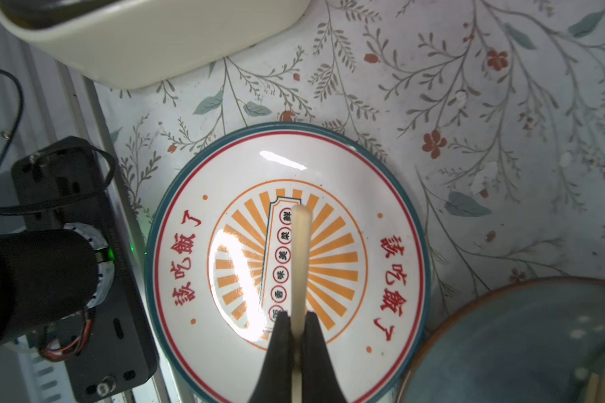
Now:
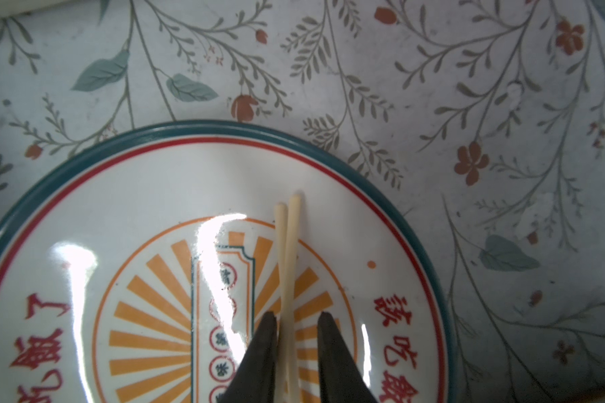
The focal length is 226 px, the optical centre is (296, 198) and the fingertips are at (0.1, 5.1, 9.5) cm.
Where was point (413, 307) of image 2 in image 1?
[405, 244]
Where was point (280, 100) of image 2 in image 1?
[308, 112]
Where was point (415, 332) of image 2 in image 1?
[406, 260]
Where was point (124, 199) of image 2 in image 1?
[229, 167]
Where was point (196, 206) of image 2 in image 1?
[271, 172]
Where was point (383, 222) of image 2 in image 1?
[385, 184]
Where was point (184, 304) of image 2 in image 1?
[262, 231]
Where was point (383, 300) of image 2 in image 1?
[386, 239]
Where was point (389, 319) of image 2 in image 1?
[389, 253]
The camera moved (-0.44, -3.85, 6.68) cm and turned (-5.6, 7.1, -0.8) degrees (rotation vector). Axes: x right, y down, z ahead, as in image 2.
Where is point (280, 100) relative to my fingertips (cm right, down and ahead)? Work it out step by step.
In image 1: (308, 112)
Lens distortion: small, but non-square pixels can throw off triangulation
Depth ≈ 11.0 cm
Right of the camera ≈ -0.8 cm
Down from the camera ≈ -4.4 cm
From the fingertips = (right, down, depth) - fingertips = (-0.8, -4.4, 11.0) - (0.1, 5.1, 9.5) = (-0.9, -9.5, 1.5) cm
Is that point where the fingertips would close? no
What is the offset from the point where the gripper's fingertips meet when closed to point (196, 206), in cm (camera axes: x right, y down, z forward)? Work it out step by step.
In image 1: (271, 172)
Lens distortion: small
Without the rotation = (271, 172) rotated by (5.6, -7.1, 0.8) degrees = (242, 148)
Shift in y = 148 - 206 = -58 px
Pixels from centre = 148 - 198 = -50 px
Depth = (focal length × move down - pixels from centre × move ahead) / shift = (226 × (-3.85) - (-50) × 6.68) / (-58) = (-870.1 - (-334)) / (-58) = -536.1 / (-58) = 9.2 cm
Right of the camera = (x - centre x) × depth / focal length = (196 - 296) × 9.2 / 226 = -4.1 cm
Down from the camera = (y - centre y) × depth / focal length = (206 - 198) × 9.2 / 226 = 0.3 cm
From the fingertips = (right, down, depth) - fingertips = (-4.1, 0.3, 9.2) - (0.1, 5.1, 9.5) = (-4.2, -4.8, -0.3) cm
Is that point where the fingertips would close? no
